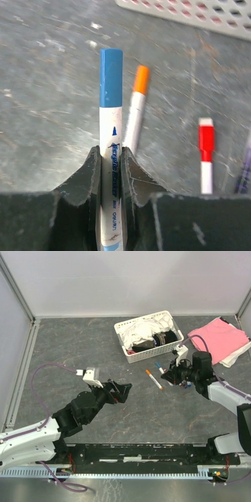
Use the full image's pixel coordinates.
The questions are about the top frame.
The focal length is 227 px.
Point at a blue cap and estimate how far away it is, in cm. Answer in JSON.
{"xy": [111, 78], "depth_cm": 11.7}
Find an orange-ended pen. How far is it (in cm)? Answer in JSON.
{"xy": [137, 102], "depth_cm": 23.3}
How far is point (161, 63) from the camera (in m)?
0.24
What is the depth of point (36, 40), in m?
0.30
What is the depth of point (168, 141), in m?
0.23
